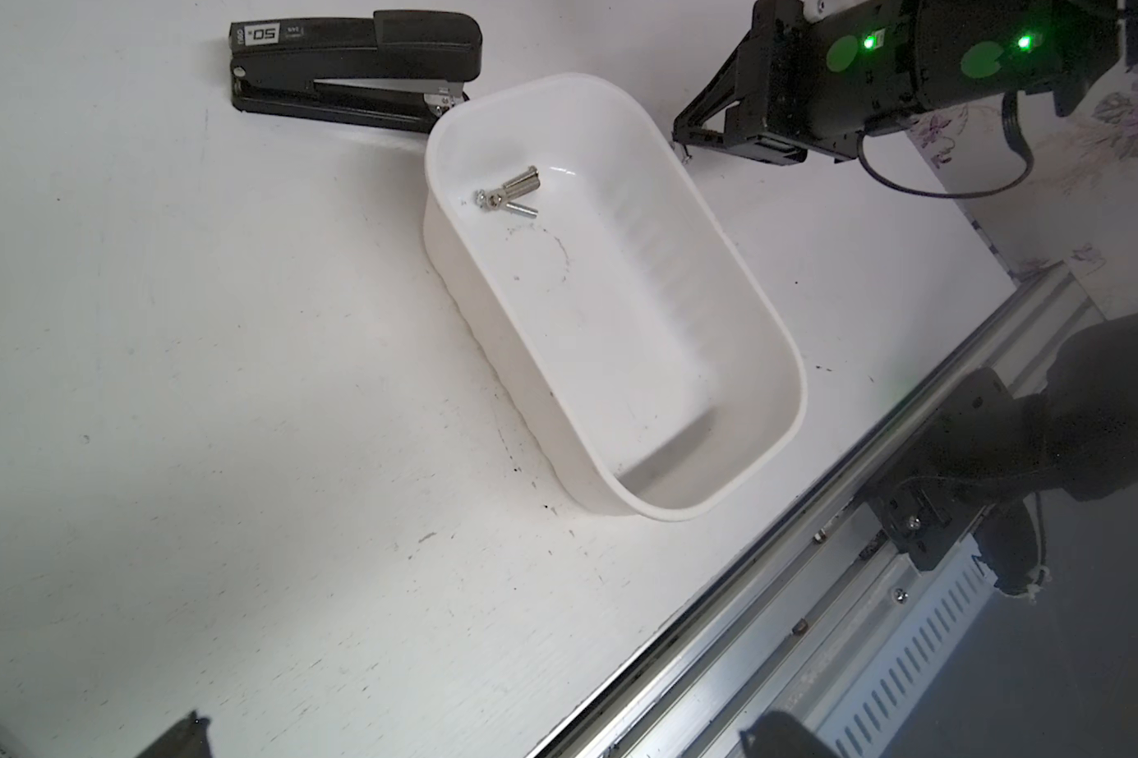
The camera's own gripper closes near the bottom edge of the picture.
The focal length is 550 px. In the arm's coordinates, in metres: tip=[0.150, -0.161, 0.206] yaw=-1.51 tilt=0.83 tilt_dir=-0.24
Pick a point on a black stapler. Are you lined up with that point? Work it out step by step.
Black stapler: at (384, 70)
Where the gripper would land if it went straight down: (366, 662)
Error right in the picture ≈ -0.013 m, ignoring height (the point only appears right of the landing spot because of the viewpoint)
Error up in the picture ≈ 0.312 m
Picture right, in the arm's axes = (cos(yaw), sin(yaw)) = (cos(-1.51), sin(-1.51)) = (0.061, -0.998)
Picture up, in the arm's axes = (-sin(yaw), cos(yaw)) = (0.998, 0.061)
Move = error right × picture right + error up × picture up = -0.013 × (0.061, -0.998) + 0.312 × (0.998, 0.061) = (0.311, 0.032) m
Goal = tip + move = (0.150, -0.161) + (0.311, 0.032) = (0.461, -0.129) m
Distance to move = √(0.311² + 0.032²) = 0.313 m
Lined up (within 0.02 m)? 0.313 ≥ 0.02, so no
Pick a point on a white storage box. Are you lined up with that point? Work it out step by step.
White storage box: at (620, 316)
Where the gripper would land if it went straight down: (366, 662)
Error right in the picture ≈ 0.157 m
Error up in the picture ≈ 0.203 m
Picture right, in the arm's axes = (cos(yaw), sin(yaw)) = (cos(-1.51), sin(-1.51)) = (0.061, -0.998)
Picture up, in the arm's axes = (-sin(yaw), cos(yaw)) = (0.998, 0.061)
Move = error right × picture right + error up × picture up = 0.157 × (0.061, -0.998) + 0.203 × (0.998, 0.061) = (0.212, -0.144) m
Goal = tip + move = (0.150, -0.161) + (0.212, -0.144) = (0.362, -0.305) m
Distance to move = √(0.212² + (-0.144)²) = 0.256 m
Lined up (within 0.02 m)? 0.256 ≥ 0.02, so no
